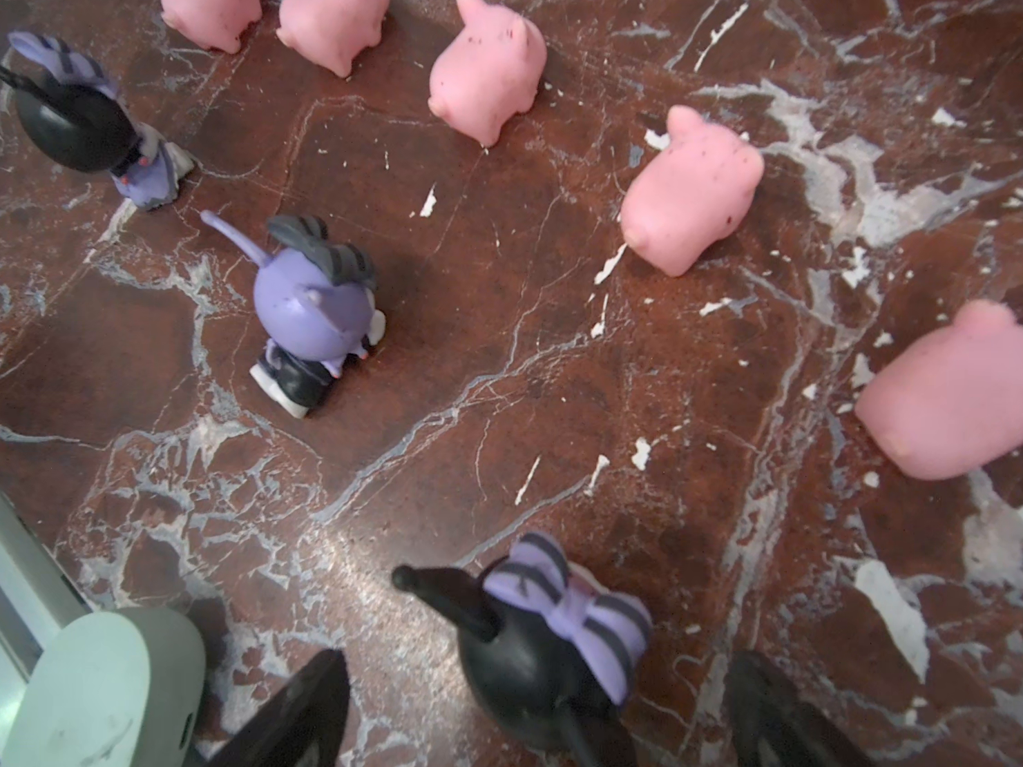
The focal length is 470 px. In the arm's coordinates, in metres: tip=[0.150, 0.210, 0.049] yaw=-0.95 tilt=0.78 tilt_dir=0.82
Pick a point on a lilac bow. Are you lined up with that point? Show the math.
Lilac bow: pixel (612, 641)
Going straight down, the gripper lands at: (536, 672)
Offset right in the picture ≈ 0.016 m
Offset up in the picture ≈ 0.008 m
Picture right, in the arm's axes = (cos(yaw), sin(yaw)) = (cos(-0.95), sin(-0.95)) = (0.582, -0.813)
Picture up, in the arm's axes = (-sin(yaw), cos(yaw)) = (0.813, 0.582)
Move = offset right * picture right + offset up * picture up = 0.016 * (0.582, -0.813) + 0.008 * (0.813, 0.582) = (0.016, -0.008) m
New position = tip + move = (0.150, 0.210) + (0.016, -0.008) = (0.166, 0.202) m
Length of the move = sqrt(0.016^2 + (-0.008)^2) = 0.018 m
Lined up (within 0.02 m)? 0.018 < 0.02, so yes
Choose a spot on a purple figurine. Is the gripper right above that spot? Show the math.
Purple figurine: pixel (313, 304)
Going straight down, the gripper lands at: (536, 672)
Offset right in the picture ≈ -0.060 m
Offset up in the picture ≈ 0.081 m
Picture right, in the arm's axes = (cos(yaw), sin(yaw)) = (cos(-0.95), sin(-0.95)) = (0.582, -0.813)
Picture up, in the arm's axes = (-sin(yaw), cos(yaw)) = (0.813, 0.582)
Move = offset right * picture right + offset up * picture up = -0.060 * (0.582, -0.813) + 0.081 * (0.813, 0.582) = (0.031, 0.096) m
New position = tip + move = (0.150, 0.210) + (0.031, 0.096) = (0.181, 0.306) m
Length of the move = sqrt(0.031^2 + 0.096^2) = 0.101 m
Lined up (within 0.02 m)? 0.101 >= 0.02, so no
